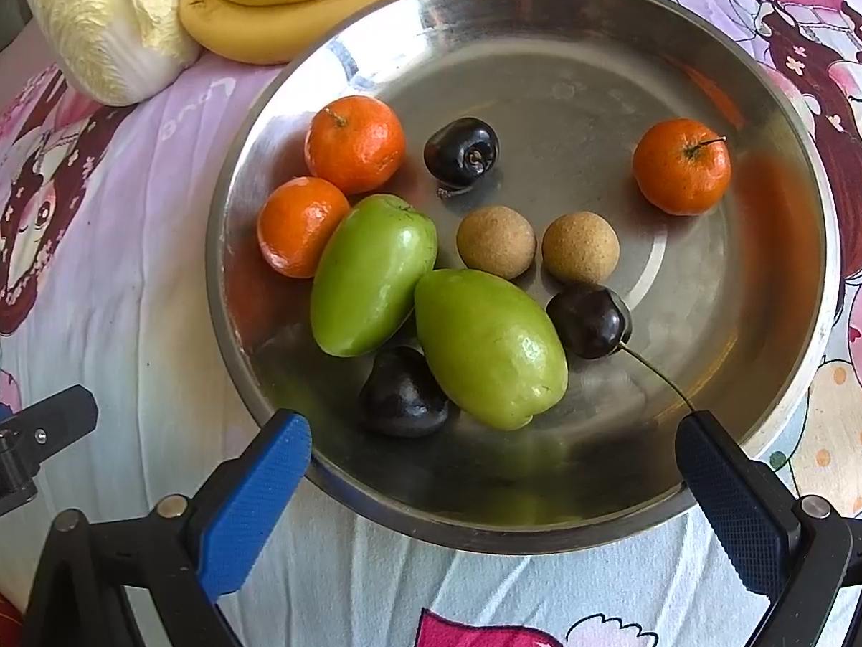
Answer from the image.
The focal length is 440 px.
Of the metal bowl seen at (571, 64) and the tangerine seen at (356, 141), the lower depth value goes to the tangerine.
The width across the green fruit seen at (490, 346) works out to 1.4 inches.
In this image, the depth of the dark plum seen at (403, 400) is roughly 5.0 inches.
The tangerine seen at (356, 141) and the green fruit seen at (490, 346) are 3.6 inches apart.
